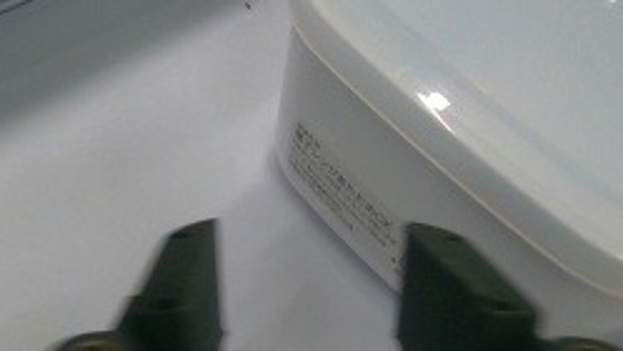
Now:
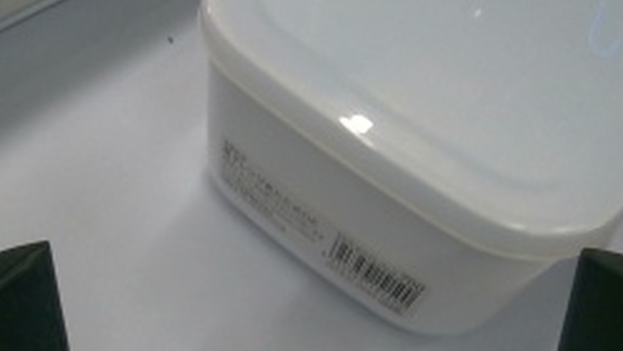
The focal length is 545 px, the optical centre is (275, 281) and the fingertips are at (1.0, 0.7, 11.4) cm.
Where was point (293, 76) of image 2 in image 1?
[391, 60]
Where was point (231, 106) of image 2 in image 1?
[311, 86]
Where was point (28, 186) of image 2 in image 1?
[83, 152]
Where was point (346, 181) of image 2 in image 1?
[434, 186]
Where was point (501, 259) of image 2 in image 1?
[601, 294]
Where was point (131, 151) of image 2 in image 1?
[194, 124]
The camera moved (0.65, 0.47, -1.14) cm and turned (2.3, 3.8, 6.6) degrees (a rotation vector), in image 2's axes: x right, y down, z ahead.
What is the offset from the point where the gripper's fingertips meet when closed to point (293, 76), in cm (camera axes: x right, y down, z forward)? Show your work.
In image 1: (391, 60)
Lens distortion: small
Without the rotation = (391, 60) rotated by (-2.3, -3.8, -6.6) degrees = (328, 78)
Parallax in x = 328 − 293 = 35 px
Pixels from centre = 328 − 275 = 53 px
Depth = (focal length × move right − pixels from centre × move ahead) / parallax = (545 × 0.65 − 53 × (-1.14)) / 35 = (354.25 − (-60.42)) / 35 = 414.67 / 35 = 11.8 cm
Right of the camera = (x − centre x) × depth / focal length = (293 − 275) × 11.8 / 545 = 0.4 cm
Down from the camera = (y − centre y) × depth / focal length = (76 − 281) × 11.8 / 545 = -4.4 cm
Offset = (right, down, depth) − fingertips = (0.4, -4.4, 11.8) − (1.0, 0.7, 11.4) = (-0.6, -5.1, 0.4) cm
Would closing now pinch that exact spot? no
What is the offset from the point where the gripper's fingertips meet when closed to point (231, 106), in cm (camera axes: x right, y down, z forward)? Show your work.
In image 1: (311, 86)
Lens distortion: small
Without the rotation = (311, 86) rotated by (-2.3, -3.8, -6.6) degrees = (254, 110)
Parallax in x = 254 − 231 = 23 px
Pixels from centre = 254 − 275 = -21 px
Depth = (focal length × move right − pixels from centre × move ahead) / parallax = (545 × 0.65 − (-21) × (-1.14)) / 23 = (354.25 − 23.94) / 23 = 330.31 / 23 = 14.4 cm
Right of the camera = (x − centre x) × depth / focal length = (231 − 275) × 14.4 / 545 = -1.2 cm
Down from the camera = (y − centre y) × depth / focal length = (106 − 281) × 14.4 / 545 = -4.6 cm
Offset = (right, down, depth) − fingertips = (-1.2, -4.6, 14.4) − (1.0, 0.7, 11.4) = (-2.2, -5.3, 3.0) cm
Would closing now pinch that exact spot? no
